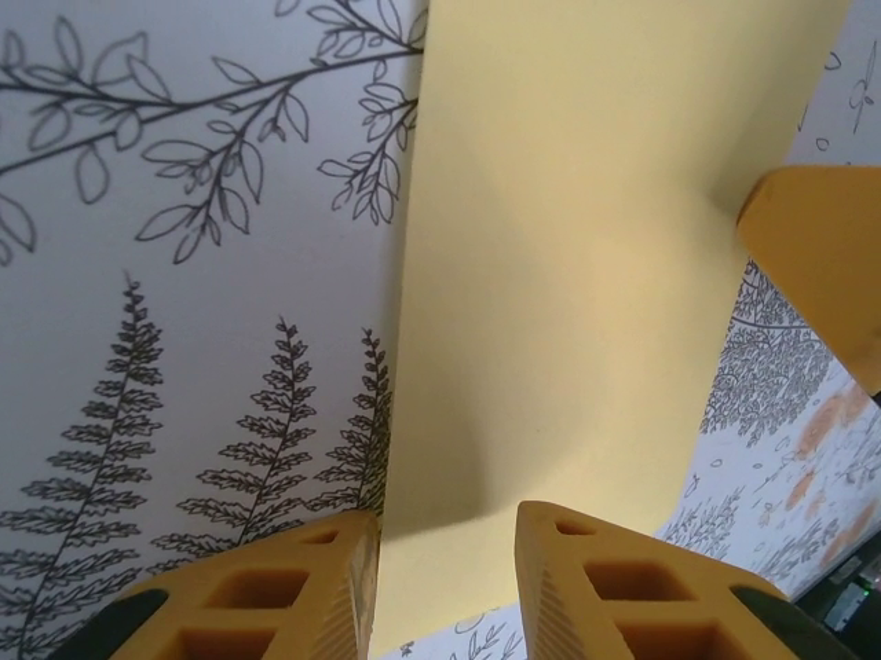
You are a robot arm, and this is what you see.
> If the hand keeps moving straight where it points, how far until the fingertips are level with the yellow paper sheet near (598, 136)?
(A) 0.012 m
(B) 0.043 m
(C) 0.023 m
C
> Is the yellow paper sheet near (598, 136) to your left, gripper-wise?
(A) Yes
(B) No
B
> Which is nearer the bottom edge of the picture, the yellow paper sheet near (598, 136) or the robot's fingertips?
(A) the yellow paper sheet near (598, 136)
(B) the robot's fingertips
B
